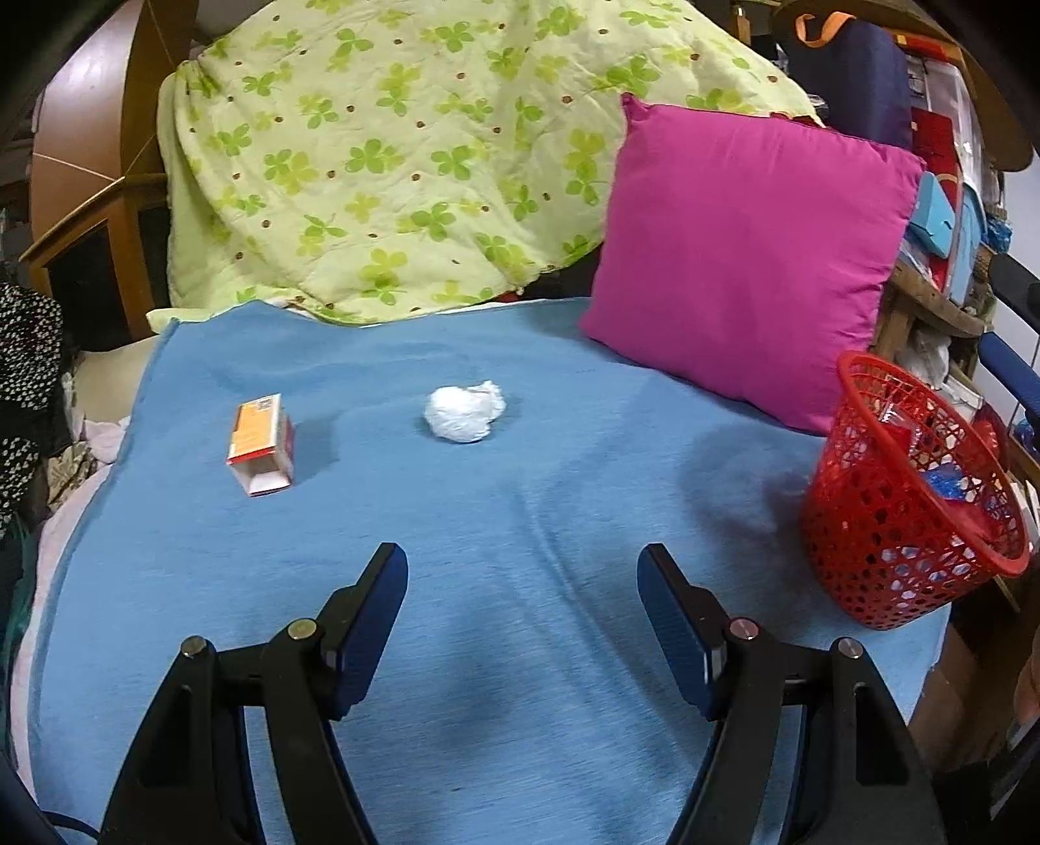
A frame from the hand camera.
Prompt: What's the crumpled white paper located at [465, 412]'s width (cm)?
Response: 5.1 centimeters

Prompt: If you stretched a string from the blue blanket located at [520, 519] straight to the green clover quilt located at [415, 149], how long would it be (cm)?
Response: 88.3 centimeters

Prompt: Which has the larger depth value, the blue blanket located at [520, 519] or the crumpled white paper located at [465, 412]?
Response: the crumpled white paper

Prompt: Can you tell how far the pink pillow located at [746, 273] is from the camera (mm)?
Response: 332 millimeters

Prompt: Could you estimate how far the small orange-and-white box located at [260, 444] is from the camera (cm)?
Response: 28.9 centimeters

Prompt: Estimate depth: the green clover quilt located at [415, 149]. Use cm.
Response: 70.9 centimeters

